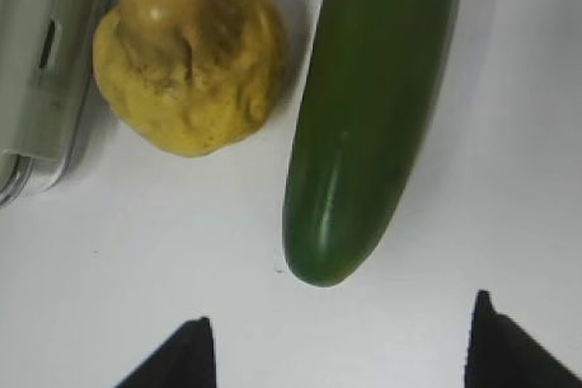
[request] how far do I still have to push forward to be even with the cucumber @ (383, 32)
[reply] 12.2 centimetres
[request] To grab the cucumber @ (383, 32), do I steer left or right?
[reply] Right
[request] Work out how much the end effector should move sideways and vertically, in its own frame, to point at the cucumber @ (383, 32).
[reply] Right 1.7 centimetres / up 4.5 centimetres
